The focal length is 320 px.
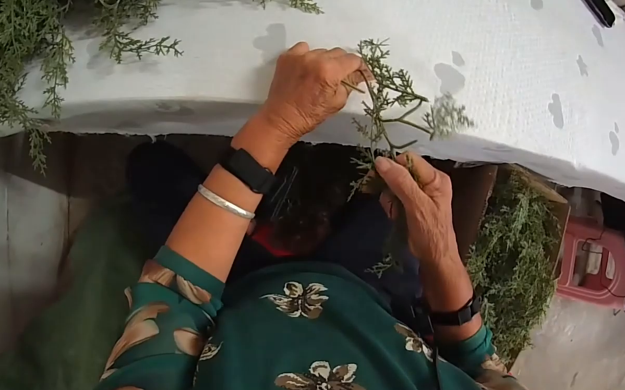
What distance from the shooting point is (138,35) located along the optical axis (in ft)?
1.061

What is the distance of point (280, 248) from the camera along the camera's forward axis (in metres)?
0.870

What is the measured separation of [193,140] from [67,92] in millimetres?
306

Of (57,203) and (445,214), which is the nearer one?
(445,214)

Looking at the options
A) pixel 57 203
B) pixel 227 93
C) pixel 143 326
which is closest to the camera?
pixel 143 326

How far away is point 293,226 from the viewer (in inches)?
32.88

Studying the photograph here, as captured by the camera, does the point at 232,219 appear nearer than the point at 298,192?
Yes

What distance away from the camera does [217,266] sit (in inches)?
12.18

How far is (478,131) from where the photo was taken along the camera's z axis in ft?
1.237

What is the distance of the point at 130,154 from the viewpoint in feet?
2.060

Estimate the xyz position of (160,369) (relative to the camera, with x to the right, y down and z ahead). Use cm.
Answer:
(-11.7, 13.4, 20.0)

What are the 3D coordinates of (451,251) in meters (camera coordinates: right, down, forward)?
(0.138, 0.054, 0.292)

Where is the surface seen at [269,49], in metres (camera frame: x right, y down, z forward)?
(-0.048, -0.172, 0.348)

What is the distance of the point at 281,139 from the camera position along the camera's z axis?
315 mm

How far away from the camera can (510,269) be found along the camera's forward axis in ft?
1.922

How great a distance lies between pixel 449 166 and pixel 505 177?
5.28 inches

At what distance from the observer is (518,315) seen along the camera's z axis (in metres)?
0.577

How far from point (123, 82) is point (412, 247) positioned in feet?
1.254

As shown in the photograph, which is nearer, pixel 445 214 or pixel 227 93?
pixel 445 214

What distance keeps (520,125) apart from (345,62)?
0.903 feet

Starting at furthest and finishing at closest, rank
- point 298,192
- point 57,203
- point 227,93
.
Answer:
point 57,203 → point 298,192 → point 227,93

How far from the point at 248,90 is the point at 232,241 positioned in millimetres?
170

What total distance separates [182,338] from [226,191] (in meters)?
0.145
